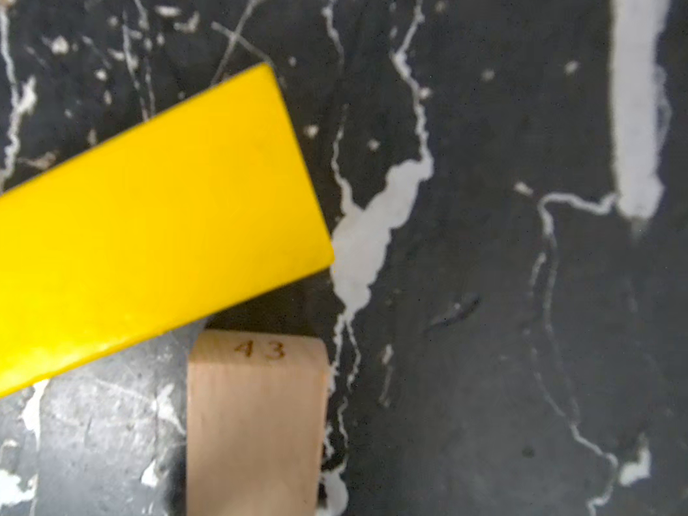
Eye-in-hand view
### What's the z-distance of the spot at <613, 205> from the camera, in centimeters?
8.9 cm

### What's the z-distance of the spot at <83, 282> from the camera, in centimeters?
6.5 cm

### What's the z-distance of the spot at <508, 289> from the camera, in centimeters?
9.0 cm

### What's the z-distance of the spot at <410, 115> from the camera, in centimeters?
8.2 cm

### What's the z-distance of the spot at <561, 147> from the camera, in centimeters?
8.6 cm

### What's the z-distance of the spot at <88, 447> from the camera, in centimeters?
8.8 cm

